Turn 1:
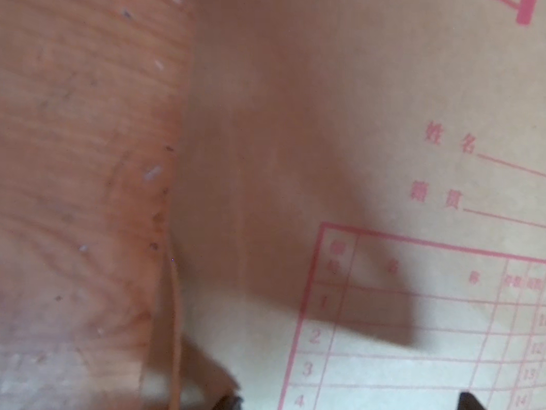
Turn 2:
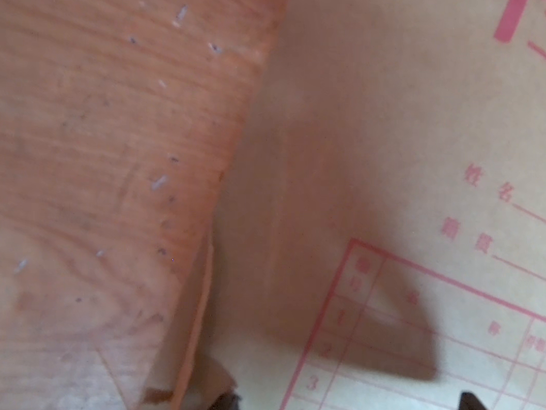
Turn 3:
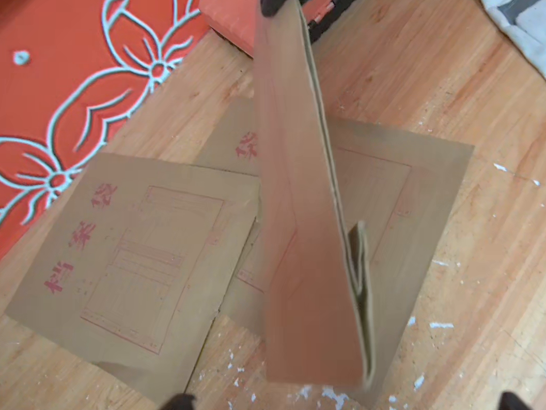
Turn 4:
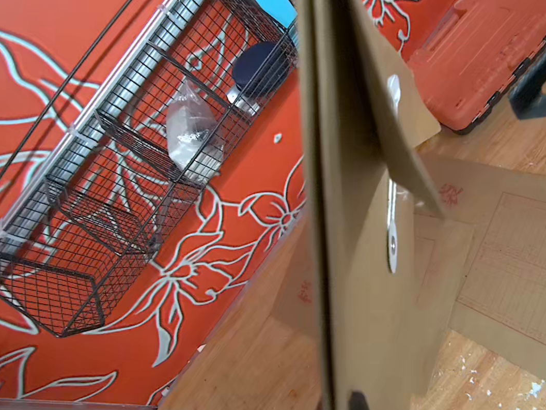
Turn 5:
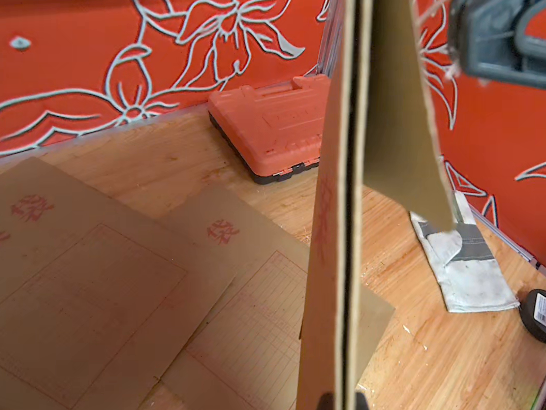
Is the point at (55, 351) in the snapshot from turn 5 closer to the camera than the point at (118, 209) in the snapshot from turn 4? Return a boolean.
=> true
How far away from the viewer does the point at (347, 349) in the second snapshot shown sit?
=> about 9.6 centimeters
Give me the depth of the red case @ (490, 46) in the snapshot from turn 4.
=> about 51.6 centimeters
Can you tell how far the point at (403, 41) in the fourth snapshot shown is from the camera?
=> about 70.6 centimeters
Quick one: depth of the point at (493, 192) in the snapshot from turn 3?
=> about 28.6 centimeters
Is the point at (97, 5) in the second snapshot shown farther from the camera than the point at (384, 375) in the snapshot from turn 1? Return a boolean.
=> false
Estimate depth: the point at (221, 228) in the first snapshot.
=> about 8.6 centimeters
